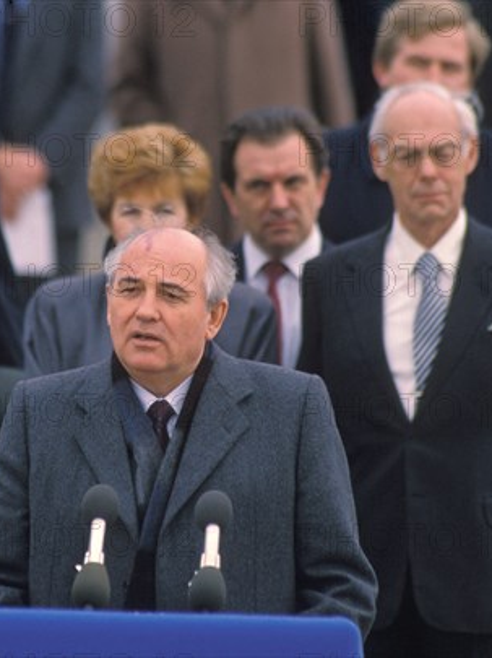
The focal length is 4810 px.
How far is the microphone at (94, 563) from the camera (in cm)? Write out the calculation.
Edges: (100, 483), (90, 609)
Real size across the view ≈ 24.4 cm
Apparent size = √((100 − 90)² + (609 − 483)²) = 126 px
Distance = focal length × real size / apparent size = 4810 × 24.4 / 126 = 931.5 cm
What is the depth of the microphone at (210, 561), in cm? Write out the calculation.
Edges: (215, 490), (205, 613)
Real size across the view ≈ 24.2 cm
Apparent size = √((215 − 205)² + (613 − 490)²) = 123 px
Distance = focal length × real size / apparent size = 4810 × 24.2 / 123 = 946.4 cm
